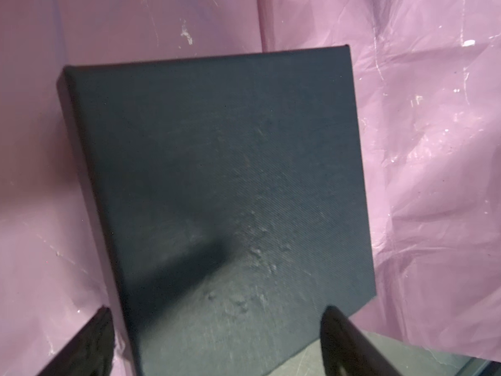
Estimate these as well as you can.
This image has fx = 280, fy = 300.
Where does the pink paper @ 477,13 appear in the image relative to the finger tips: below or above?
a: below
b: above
b
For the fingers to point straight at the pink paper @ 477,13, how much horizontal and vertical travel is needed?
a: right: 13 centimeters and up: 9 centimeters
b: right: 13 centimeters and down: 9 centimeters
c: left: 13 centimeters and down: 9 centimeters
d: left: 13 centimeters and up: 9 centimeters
a
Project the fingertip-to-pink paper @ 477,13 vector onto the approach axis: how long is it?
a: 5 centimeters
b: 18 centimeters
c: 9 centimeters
c
